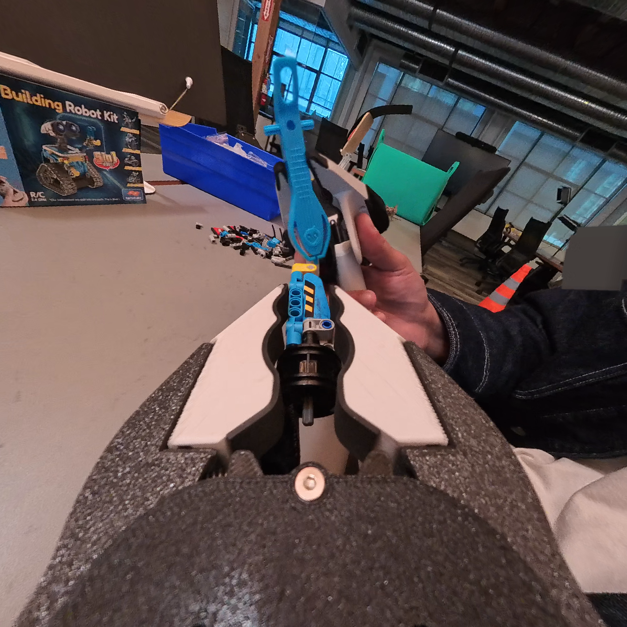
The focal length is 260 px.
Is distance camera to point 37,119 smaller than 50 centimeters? Yes
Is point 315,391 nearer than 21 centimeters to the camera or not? Yes
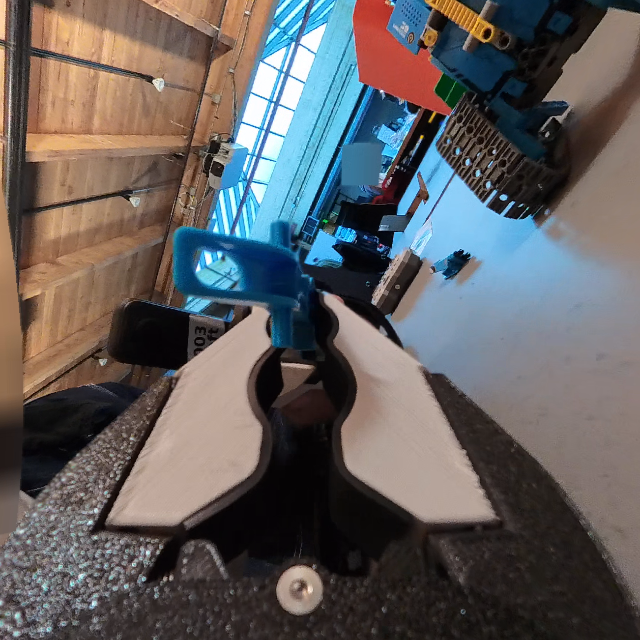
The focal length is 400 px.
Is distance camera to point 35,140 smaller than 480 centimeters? Yes
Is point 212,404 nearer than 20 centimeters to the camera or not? Yes
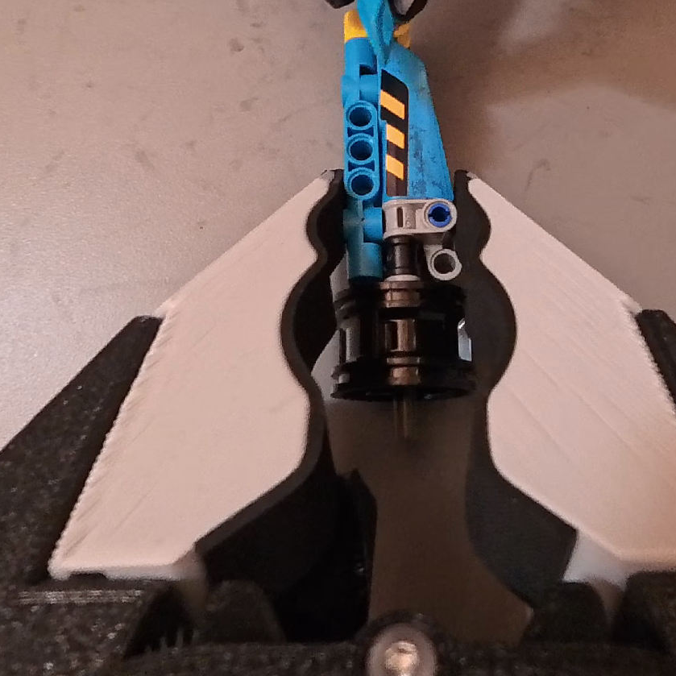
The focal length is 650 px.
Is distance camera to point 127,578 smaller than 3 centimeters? No
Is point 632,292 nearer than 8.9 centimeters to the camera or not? No
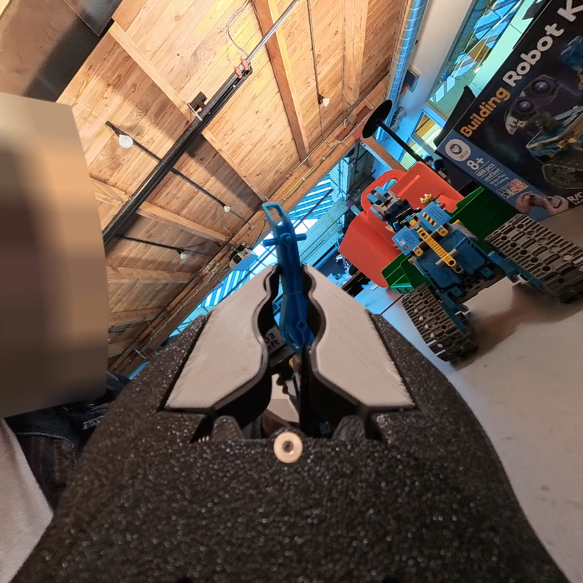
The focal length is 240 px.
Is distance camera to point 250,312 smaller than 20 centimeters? Yes
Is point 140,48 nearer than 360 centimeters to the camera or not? Yes
